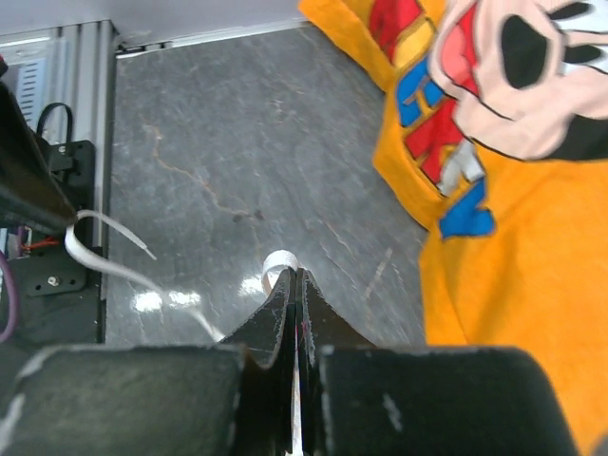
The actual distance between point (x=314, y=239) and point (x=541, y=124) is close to 245 millimetres.
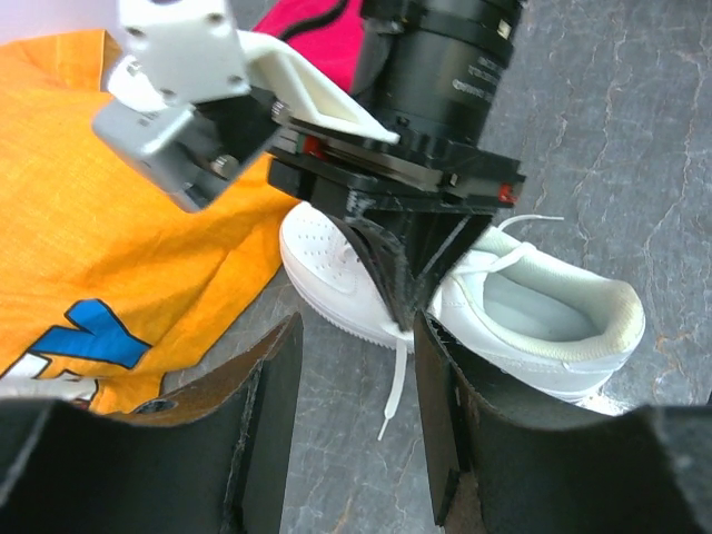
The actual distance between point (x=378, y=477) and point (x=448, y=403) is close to 266 millimetres.
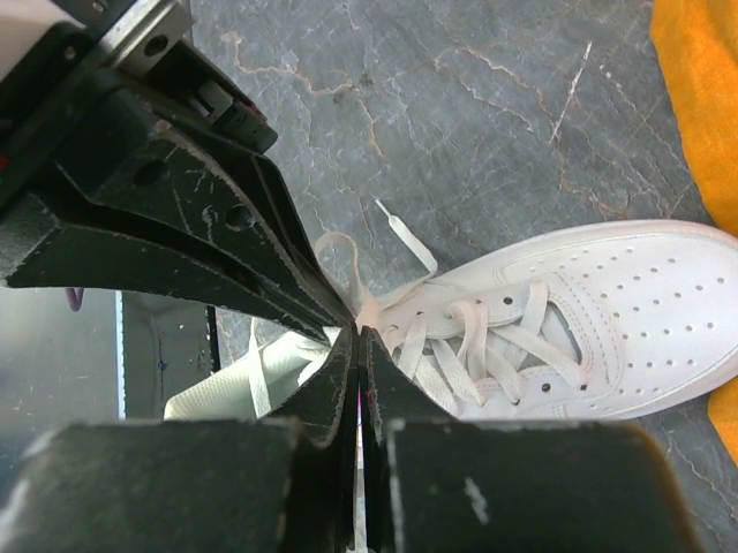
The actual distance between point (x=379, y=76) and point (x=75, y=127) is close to 296 millimetres.
